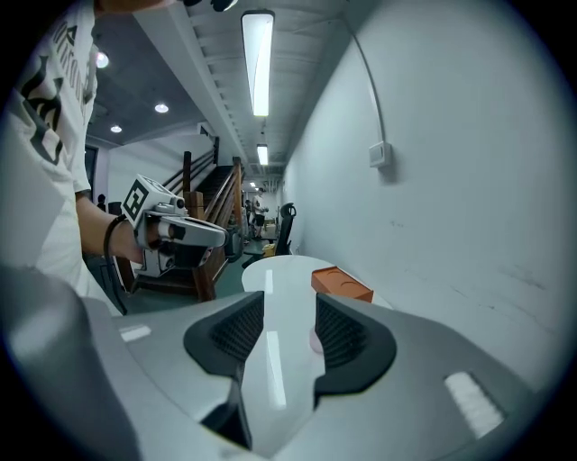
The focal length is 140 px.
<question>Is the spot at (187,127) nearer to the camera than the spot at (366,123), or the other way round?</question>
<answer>spot at (366,123)</answer>
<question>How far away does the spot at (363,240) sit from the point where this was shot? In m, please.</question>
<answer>0.649</answer>
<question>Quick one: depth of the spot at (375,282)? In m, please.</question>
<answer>0.545</answer>
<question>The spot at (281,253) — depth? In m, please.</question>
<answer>1.668</answer>
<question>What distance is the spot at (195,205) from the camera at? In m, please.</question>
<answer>1.237</answer>
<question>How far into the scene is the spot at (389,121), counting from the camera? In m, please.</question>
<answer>0.390</answer>
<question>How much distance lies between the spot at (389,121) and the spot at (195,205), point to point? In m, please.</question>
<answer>1.635</answer>
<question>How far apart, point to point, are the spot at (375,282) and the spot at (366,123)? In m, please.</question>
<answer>0.771</answer>
